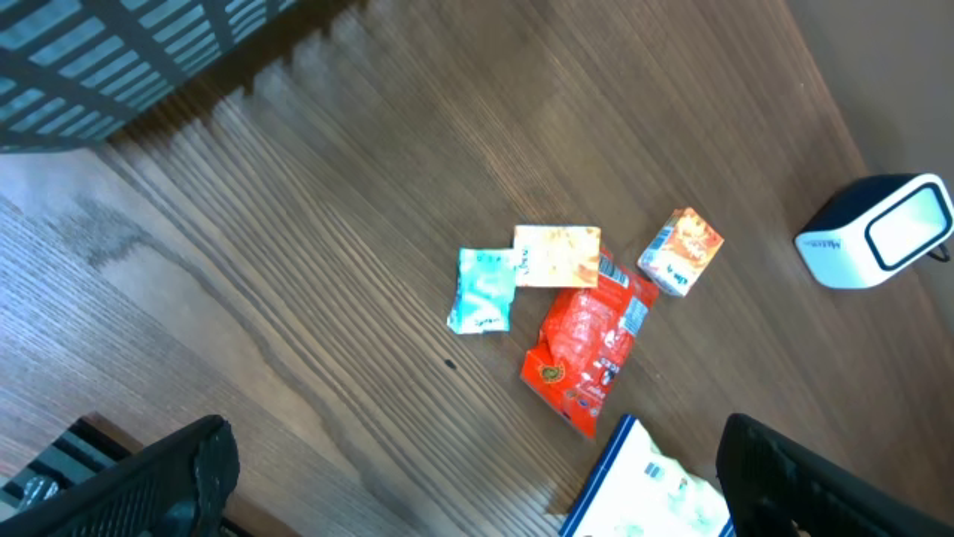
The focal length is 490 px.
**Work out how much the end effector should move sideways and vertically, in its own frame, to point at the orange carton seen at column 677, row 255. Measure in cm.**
right 19.3 centimeters, down 12.1 centimeters

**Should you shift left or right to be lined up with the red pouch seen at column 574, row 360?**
right

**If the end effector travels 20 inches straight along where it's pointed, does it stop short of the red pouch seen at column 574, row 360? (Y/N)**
N

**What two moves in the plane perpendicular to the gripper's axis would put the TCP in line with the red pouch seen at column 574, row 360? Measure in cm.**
right 8.6 centimeters, down 18.9 centimeters

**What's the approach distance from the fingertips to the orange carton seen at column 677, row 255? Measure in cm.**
about 35.5 centimeters

